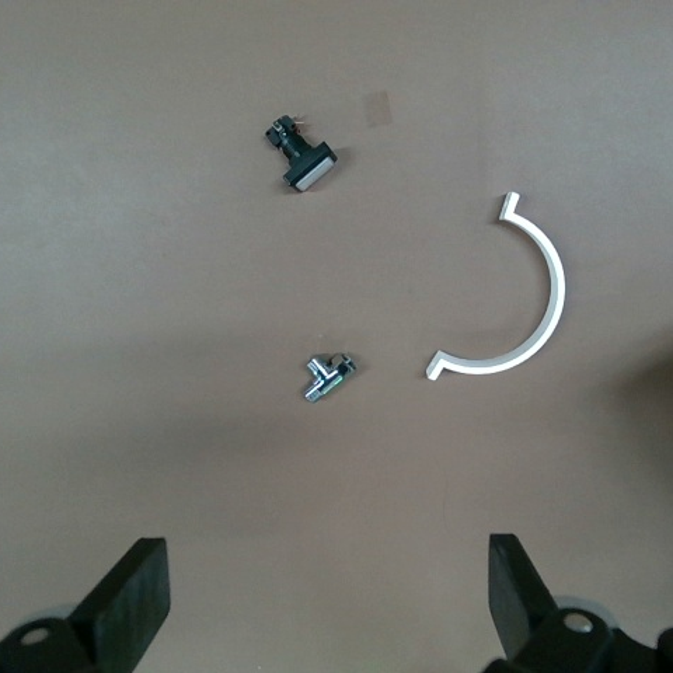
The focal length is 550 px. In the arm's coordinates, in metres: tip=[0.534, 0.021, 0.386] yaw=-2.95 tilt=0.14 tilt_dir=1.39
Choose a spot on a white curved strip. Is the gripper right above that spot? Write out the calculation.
White curved strip: pixel (527, 349)
Going straight down, the gripper lands at: (375, 319)
Offset right in the image ≈ 0.149 m
Offset up in the image ≈ -0.029 m
Image right, in the arm's axes = (cos(yaw), sin(yaw)) = (cos(-2.95), sin(-2.95)) = (-0.982, -0.190)
Image up, in the arm's axes = (-sin(yaw), cos(yaw)) = (0.190, -0.982)
Move = offset right × image right + offset up × image up = 0.149 × (-0.982, -0.190) + (-0.029) × (0.190, -0.982) = (-0.152, 0.000) m
New position = tip + move = (0.534, 0.021) + (-0.152, 0.000) = (0.382, 0.021) m
Length of the move = √((-0.152)² + 0.000²) = 0.152 m
Lined up (within 0.02 m)? 0.152 ≥ 0.02, so no
